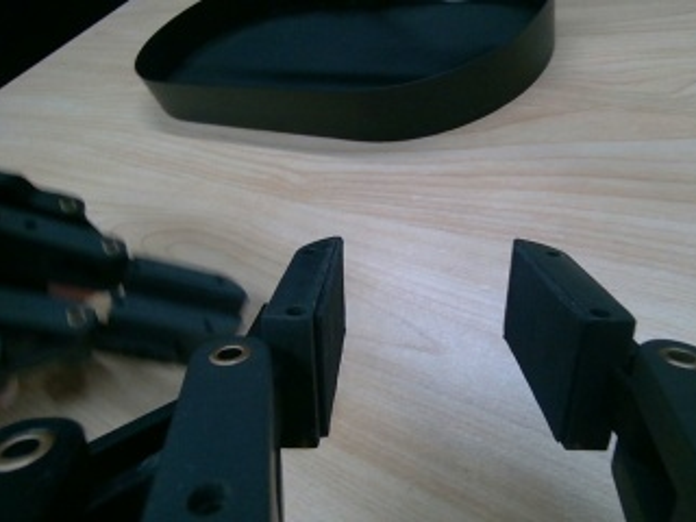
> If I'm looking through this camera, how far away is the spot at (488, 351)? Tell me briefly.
149 millimetres from the camera.
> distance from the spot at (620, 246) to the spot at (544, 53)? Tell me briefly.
Around 124 millimetres.
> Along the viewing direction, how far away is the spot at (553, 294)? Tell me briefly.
About 77 millimetres.
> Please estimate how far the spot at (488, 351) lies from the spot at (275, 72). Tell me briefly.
Roughly 260 millimetres in a straight line.
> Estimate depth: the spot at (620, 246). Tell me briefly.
156 millimetres or so.
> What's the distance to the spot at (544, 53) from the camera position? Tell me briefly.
Roughly 229 millimetres.
